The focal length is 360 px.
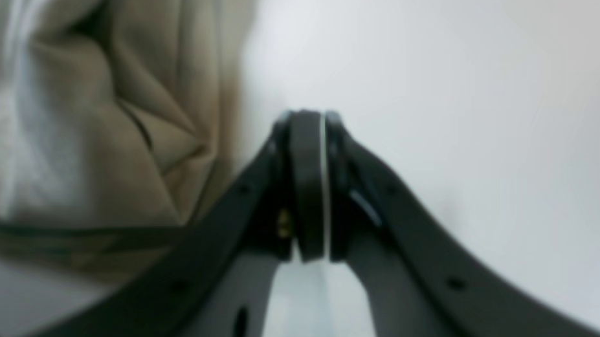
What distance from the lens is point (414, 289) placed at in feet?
0.195

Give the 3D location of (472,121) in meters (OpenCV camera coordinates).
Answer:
(0.066, -0.018, 0.132)

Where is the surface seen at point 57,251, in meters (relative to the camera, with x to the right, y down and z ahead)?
(-0.118, 0.041, 0.181)

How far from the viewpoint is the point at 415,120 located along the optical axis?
138 millimetres

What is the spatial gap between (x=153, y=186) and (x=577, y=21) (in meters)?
0.180

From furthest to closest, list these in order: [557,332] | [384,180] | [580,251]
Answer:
[580,251], [384,180], [557,332]

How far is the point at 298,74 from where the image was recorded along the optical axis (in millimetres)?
153

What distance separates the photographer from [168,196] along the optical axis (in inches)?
6.31

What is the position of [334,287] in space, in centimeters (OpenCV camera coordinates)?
(1.4, 4.7, 14.0)

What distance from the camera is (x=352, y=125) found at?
0.144 m

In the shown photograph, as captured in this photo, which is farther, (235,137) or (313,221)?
(235,137)

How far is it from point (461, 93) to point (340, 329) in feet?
0.339

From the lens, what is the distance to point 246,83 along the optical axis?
0.523 ft

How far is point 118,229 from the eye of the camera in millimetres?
173

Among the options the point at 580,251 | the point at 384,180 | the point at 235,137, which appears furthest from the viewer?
the point at 235,137

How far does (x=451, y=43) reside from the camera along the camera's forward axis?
137 millimetres

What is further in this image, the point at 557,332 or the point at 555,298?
the point at 555,298

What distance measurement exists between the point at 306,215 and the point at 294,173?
1.1cm

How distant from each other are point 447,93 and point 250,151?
0.085 metres

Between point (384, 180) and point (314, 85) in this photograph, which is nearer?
point (384, 180)

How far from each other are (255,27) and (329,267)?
110mm

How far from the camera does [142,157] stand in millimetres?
152

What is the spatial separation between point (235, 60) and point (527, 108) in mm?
122
